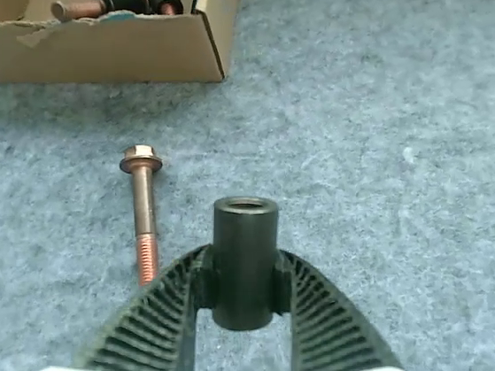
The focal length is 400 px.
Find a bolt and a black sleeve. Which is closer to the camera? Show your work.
Bolt: at (142, 212), depth ≈ 19.0 cm
Black sleeve: at (243, 257), depth ≈ 10.6 cm
Comparison: 10.6 < 19.0
Answer: black sleeve
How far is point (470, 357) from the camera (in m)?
0.156
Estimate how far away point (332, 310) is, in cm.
9.2
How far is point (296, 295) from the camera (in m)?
0.100
